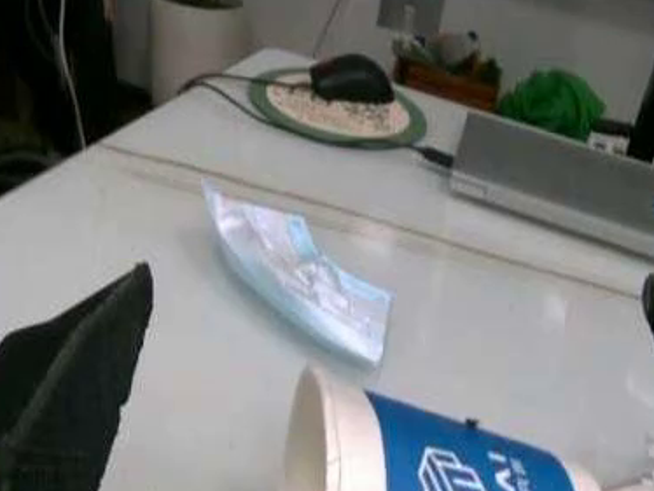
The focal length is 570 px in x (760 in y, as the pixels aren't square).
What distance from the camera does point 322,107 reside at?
0.673 metres

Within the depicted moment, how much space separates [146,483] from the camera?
0.866ft

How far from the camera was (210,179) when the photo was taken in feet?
1.646

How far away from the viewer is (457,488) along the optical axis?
0.195 m

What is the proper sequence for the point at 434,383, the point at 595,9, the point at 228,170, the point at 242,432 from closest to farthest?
the point at 242,432, the point at 434,383, the point at 228,170, the point at 595,9

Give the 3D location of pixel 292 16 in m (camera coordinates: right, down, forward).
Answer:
(-0.146, -0.750, 2.507)

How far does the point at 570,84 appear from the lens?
6.659 feet

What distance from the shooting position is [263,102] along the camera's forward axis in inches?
25.77

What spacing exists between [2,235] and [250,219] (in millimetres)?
170

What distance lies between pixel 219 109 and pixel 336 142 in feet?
0.444

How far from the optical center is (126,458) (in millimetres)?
273

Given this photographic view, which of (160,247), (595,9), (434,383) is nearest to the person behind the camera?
(434,383)

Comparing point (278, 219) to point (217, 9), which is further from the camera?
point (217, 9)

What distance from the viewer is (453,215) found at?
52.1 centimetres

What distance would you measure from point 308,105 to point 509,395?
1.311ft

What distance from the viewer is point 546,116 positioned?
78.31 inches

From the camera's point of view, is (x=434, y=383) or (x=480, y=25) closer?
(x=434, y=383)

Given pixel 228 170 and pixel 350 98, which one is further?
pixel 350 98

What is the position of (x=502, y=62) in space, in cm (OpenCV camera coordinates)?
(71.3, -55.7, 229.8)

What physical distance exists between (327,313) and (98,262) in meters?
0.159

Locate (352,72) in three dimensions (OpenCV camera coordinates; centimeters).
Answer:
(3.2, -16.2, 71.2)

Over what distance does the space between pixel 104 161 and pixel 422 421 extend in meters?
0.383

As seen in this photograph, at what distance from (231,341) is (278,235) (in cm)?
10.6
